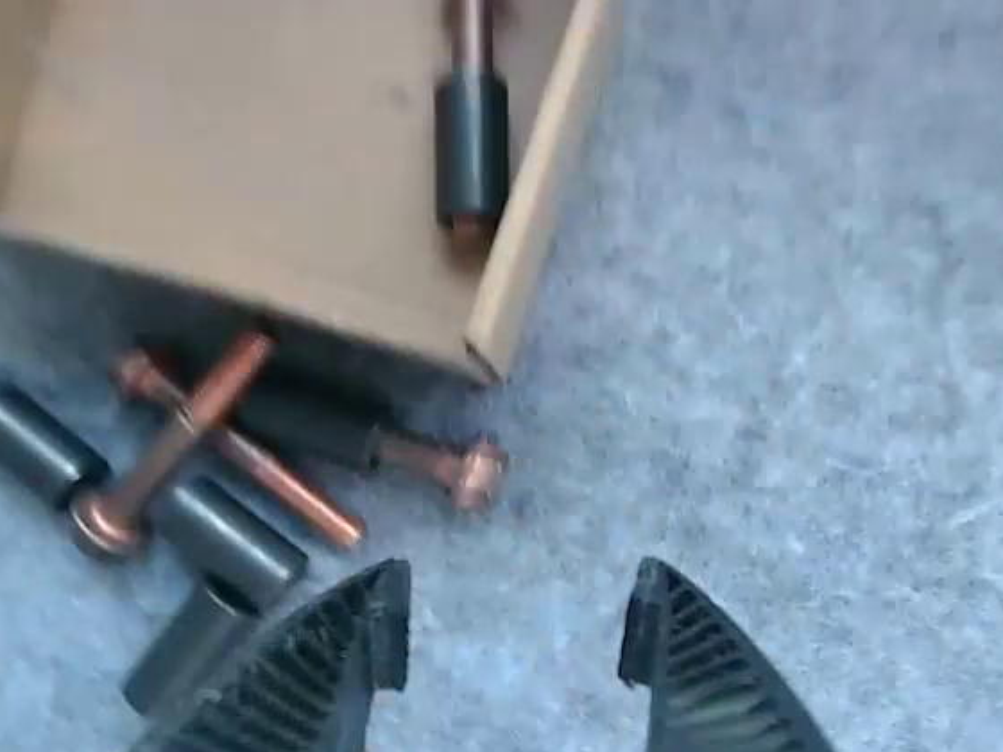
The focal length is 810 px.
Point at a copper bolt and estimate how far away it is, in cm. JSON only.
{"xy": [106, 514], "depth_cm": 19.5}
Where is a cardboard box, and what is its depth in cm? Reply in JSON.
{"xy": [226, 147], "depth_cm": 20.7}
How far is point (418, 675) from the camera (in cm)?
19.8
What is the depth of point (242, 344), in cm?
18.6
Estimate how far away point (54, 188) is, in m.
0.213
